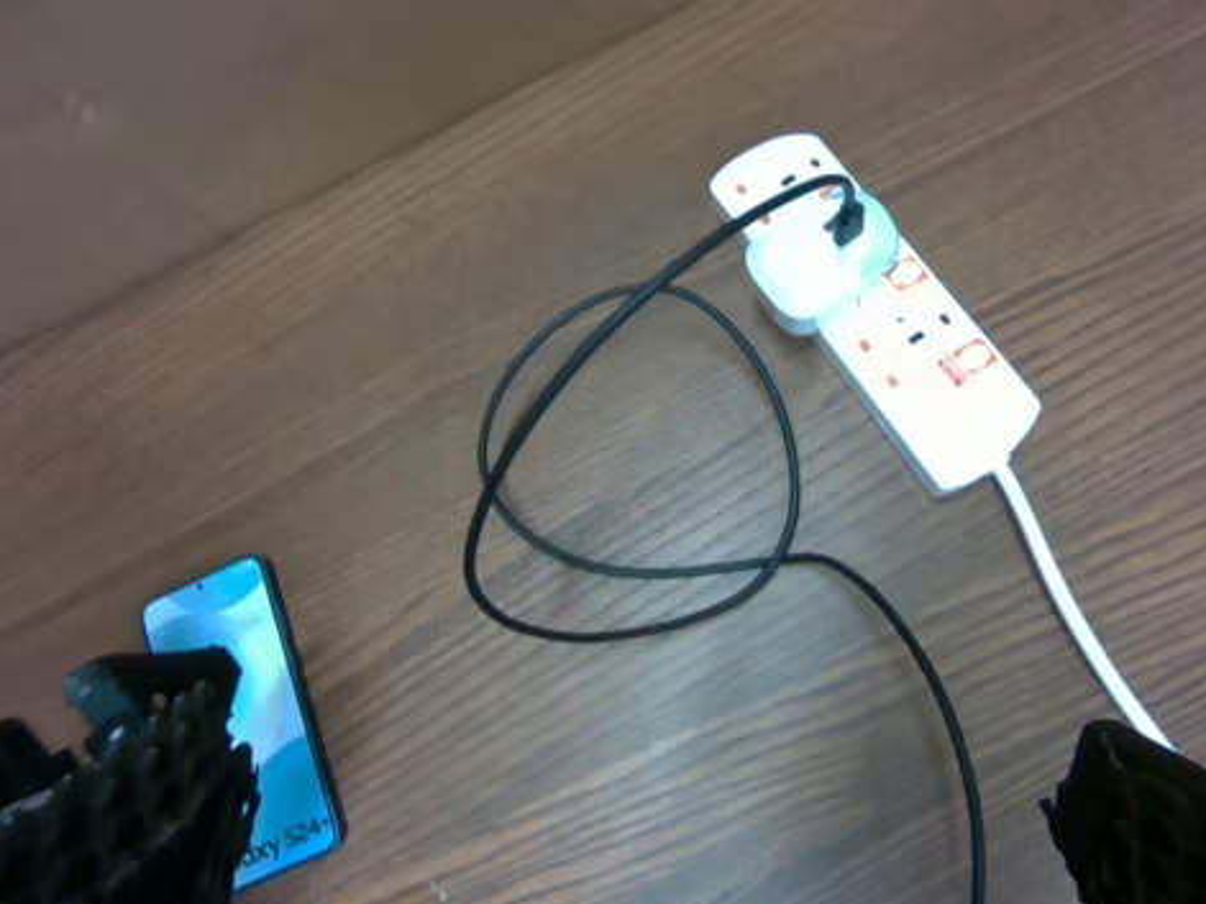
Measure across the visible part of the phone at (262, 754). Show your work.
Actual size ≈ 15.5 cm
Opposite edges: (200, 578), (300, 861)
Size in pixels = √((300 − 200)² + (861 − 578)²) = 300 px
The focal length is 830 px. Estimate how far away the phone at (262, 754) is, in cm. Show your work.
Depth = focal length × actual size ÷ size in pixels = 830 × 15.5 ÷ 300 = 42.9 cm
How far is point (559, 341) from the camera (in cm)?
45.6
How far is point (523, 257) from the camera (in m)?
0.472
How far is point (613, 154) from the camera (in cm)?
47.9
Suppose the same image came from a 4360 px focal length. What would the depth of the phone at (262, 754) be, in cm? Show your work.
Depth = focal length × actual size ÷ size in pixels = 4360 × 15.5 ÷ 300 = 225.3 cm
